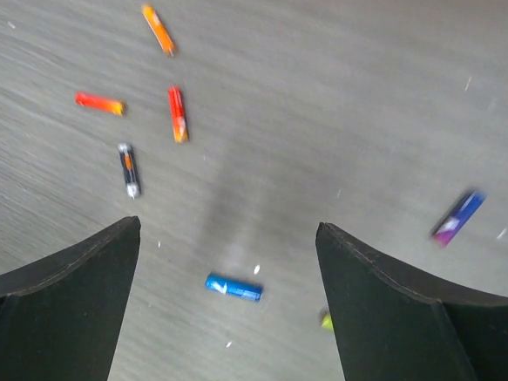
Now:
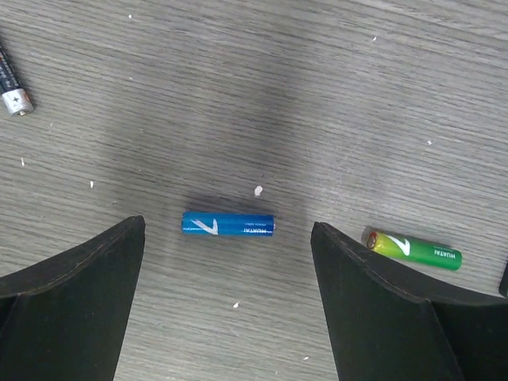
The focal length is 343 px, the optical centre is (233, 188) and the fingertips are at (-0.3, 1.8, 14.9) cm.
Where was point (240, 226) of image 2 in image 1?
[240, 291]
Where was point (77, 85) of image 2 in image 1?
[167, 188]
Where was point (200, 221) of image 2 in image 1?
[217, 281]
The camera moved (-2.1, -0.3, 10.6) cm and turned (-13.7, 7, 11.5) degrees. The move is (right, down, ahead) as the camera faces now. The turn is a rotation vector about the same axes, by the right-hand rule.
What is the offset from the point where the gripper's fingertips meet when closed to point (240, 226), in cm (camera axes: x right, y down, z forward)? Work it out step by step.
Match in image 1: (240, 291)
Lens distortion: small
With the camera's turn undone = (240, 291) rotated by (13.7, -7, -11.5) degrees = (210, 207)
Shift in x = 210 − 240 = -30 px
Pixels from centre = 210 − 233 = -23 px
Depth = (focal length × move right − pixels from centre × move ahead) / shift = (343 × (-2.1) − (-23) × 10.6) / (-30) = (-720.3 − (-243.8)) / (-30) = -476.5 / (-30) = 15.9 cm
Right of the camera = (x − centre x) × depth / focal length = (240 − 233) × 15.9 / 343 = 0.3 cm
Down from the camera = (y − centre y) × depth / focal length = (226 − 188) × 15.9 / 343 = 1.8 cm
From the fingertips = (right, down, depth) − fingertips = (0.3, 1.8, 15.9) − (-0.3, 1.8, 14.9) = (0.6, 0.0, 1.0) cm
Would closing now pinch that exact spot? maybe
